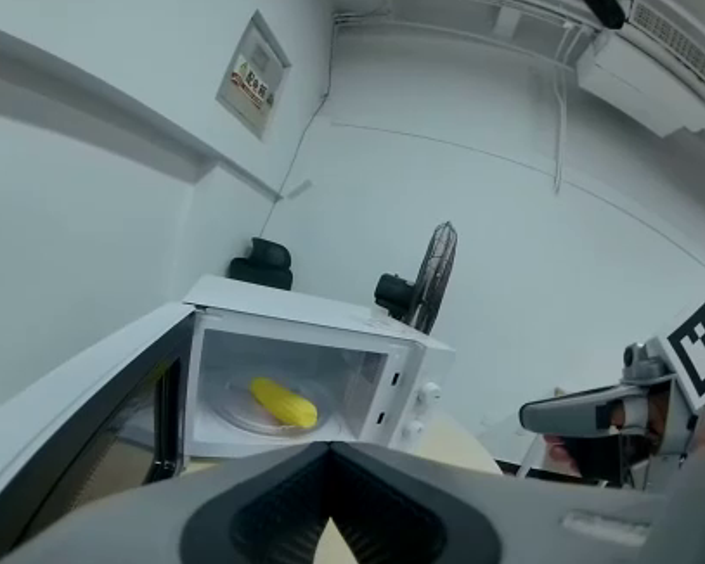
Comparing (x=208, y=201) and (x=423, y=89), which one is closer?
(x=208, y=201)

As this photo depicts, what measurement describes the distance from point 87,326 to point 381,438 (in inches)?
44.18

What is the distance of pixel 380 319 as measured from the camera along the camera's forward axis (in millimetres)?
543

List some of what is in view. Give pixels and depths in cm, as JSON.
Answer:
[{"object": "corn", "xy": [281, 400], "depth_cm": 40.3}]

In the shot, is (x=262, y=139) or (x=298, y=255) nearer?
(x=262, y=139)

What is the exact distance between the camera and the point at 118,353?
0.388 feet

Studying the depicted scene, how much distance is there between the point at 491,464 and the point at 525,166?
6.090 feet

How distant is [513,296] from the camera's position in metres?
1.617

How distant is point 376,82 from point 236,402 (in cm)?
222.2

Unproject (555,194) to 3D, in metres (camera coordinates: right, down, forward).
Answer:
(1.399, -0.632, 1.581)

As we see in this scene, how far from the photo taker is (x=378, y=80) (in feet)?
5.756

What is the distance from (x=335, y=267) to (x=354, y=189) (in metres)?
0.550

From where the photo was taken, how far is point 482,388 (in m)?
1.633

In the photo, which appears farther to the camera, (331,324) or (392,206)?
(392,206)

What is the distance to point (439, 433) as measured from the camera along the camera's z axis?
0.616 m

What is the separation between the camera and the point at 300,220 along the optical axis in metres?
1.815

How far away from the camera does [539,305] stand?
62.61 inches

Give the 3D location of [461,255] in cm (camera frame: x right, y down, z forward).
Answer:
(70.7, -18.2, 166.7)
